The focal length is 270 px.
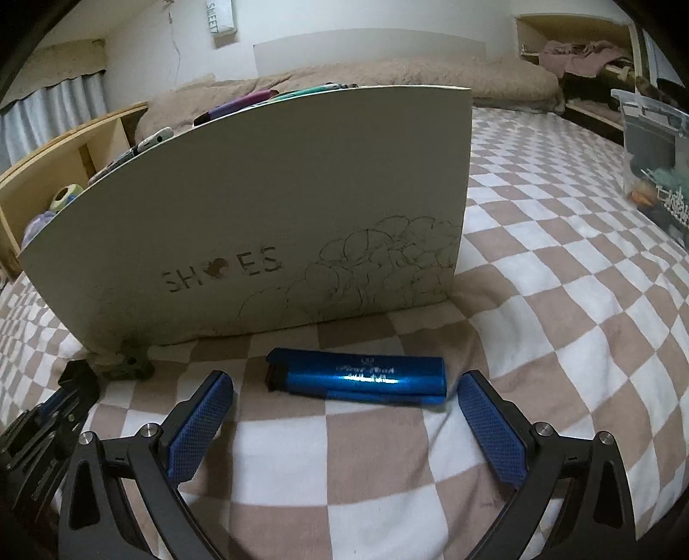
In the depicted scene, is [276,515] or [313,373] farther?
[313,373]

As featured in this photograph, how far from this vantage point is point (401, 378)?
10.1 centimetres

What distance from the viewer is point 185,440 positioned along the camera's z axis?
6.4 cm

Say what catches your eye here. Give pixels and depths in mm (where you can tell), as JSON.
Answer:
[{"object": "clear plastic bin", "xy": [655, 160]}, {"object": "shoe box", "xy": [267, 216], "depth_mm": 98}, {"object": "shiny blue lighter-like case", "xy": [358, 379], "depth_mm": 104}]

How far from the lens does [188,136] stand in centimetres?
6.9

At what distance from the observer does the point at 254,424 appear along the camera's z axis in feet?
0.329

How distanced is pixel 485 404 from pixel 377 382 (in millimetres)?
43

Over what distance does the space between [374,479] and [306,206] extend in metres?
0.105

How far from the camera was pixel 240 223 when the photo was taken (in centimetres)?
9.9

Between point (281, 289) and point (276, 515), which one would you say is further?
point (281, 289)

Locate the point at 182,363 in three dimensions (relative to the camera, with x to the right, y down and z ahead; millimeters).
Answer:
(-95, 39, 130)

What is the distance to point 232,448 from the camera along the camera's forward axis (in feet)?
0.300

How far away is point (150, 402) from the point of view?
0.107 meters

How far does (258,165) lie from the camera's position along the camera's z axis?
83 mm

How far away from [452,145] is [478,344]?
90mm

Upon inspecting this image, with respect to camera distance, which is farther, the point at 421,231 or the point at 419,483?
the point at 421,231

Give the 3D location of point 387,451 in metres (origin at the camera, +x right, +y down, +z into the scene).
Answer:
(0.015, 0.058, 0.086)

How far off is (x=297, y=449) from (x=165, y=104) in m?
1.261
